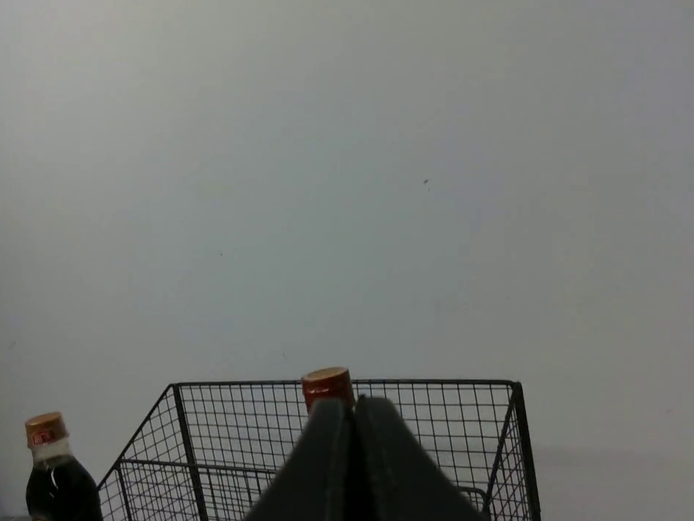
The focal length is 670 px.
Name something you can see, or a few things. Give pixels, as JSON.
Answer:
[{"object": "red cap", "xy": [327, 384]}]

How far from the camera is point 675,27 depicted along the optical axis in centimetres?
45.4

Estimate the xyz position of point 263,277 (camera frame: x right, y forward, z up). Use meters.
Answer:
(-0.078, 0.622, -0.016)

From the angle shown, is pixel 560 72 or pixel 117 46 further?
pixel 117 46

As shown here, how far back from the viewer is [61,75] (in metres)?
0.68

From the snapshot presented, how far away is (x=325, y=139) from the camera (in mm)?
573

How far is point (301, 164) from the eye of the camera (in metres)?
0.59

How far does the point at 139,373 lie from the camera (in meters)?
0.71

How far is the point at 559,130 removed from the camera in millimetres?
494

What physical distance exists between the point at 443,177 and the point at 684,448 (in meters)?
0.27

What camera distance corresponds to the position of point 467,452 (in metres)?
0.55

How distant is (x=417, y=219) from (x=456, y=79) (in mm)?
113

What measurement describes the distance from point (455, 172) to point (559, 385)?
0.18 meters

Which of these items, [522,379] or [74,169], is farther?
[74,169]

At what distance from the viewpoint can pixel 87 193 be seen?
69.7cm

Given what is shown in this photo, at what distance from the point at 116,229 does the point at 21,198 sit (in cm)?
13.7

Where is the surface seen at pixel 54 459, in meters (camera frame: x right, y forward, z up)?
(-0.224, 0.507, -0.153)
